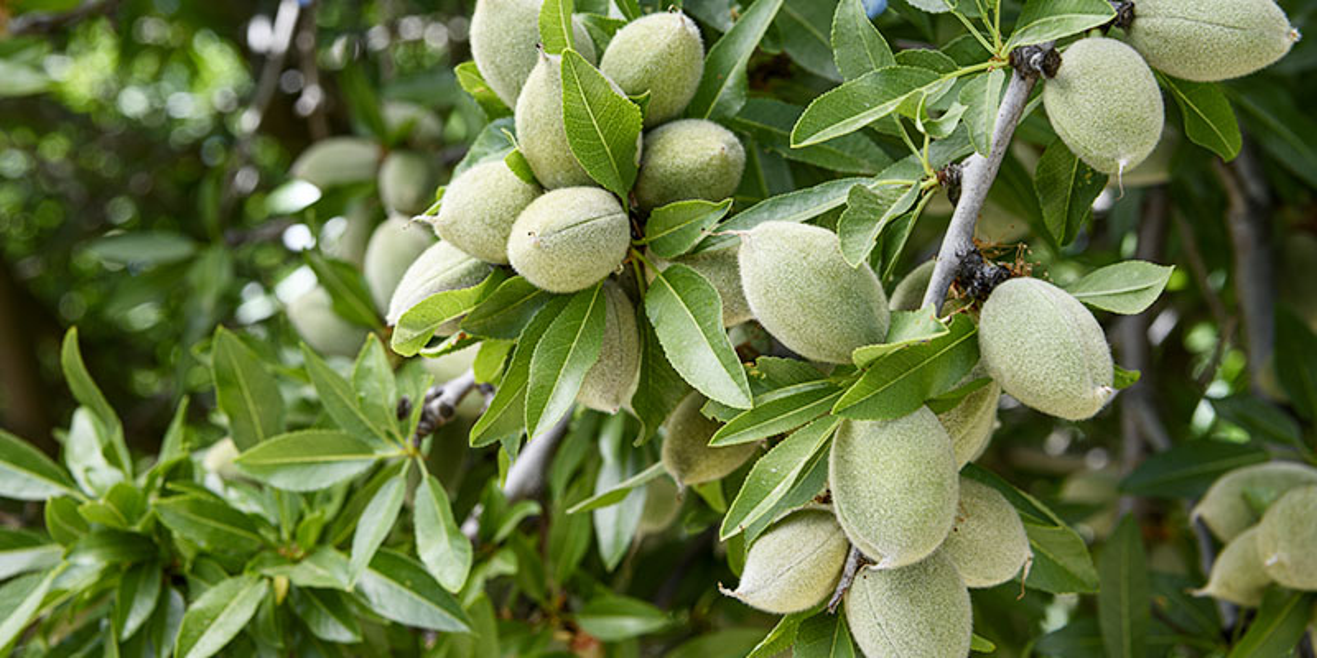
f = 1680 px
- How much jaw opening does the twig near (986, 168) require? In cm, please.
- 0.8cm
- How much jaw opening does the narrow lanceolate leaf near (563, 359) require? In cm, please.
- 1.4cm
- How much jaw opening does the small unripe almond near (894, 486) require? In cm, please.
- 2.7cm
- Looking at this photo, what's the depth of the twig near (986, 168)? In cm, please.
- 38.7cm
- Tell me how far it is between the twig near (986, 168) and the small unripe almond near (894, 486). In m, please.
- 0.079m
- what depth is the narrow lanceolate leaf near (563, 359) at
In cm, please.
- 40.1cm
